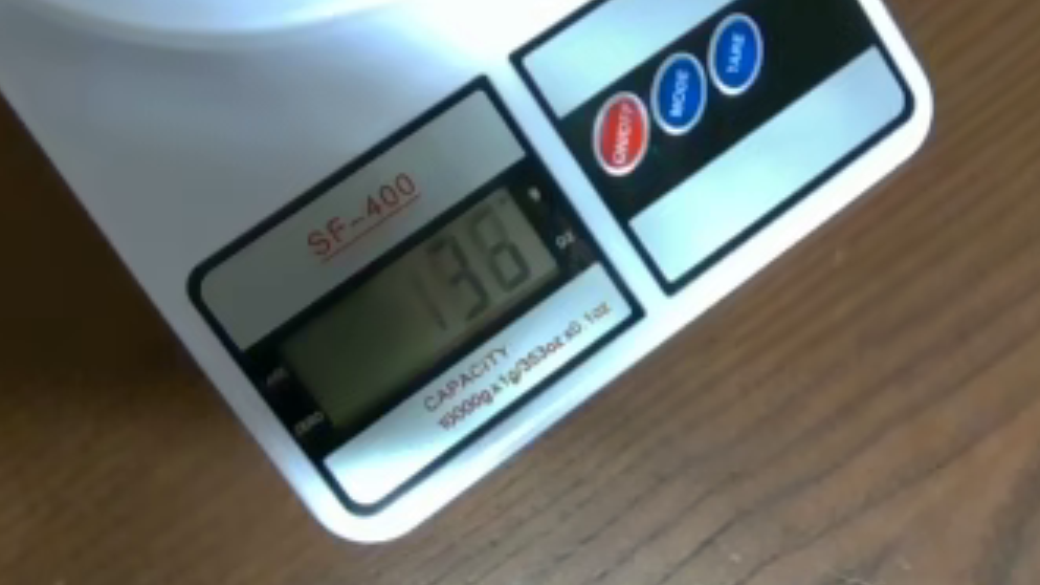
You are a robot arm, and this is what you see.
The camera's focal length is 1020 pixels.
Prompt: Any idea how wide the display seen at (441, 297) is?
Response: About 2.0 centimeters

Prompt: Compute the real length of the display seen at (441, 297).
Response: About 5.2 centimeters

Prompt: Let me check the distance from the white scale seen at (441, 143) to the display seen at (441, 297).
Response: About 2.9 centimeters

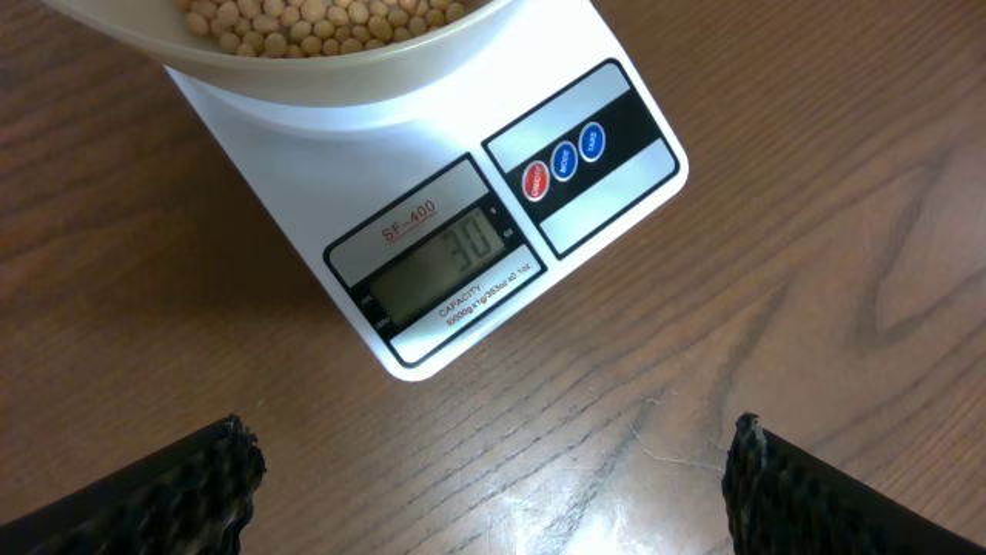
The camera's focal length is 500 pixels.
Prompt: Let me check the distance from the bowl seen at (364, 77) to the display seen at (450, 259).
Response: About 8.5 centimeters

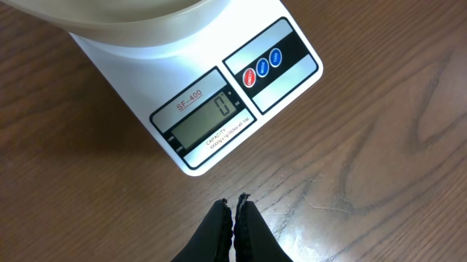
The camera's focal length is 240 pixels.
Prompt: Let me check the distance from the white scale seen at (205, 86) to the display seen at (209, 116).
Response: About 2.4 centimeters

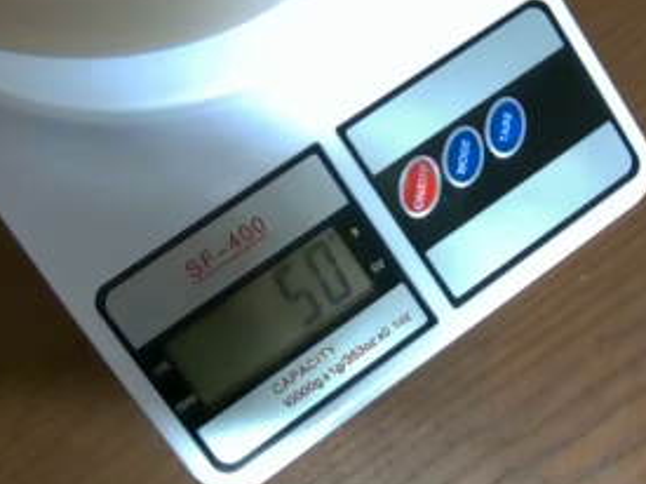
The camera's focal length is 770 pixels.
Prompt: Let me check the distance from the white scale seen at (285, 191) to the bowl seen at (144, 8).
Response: About 8.4 centimeters

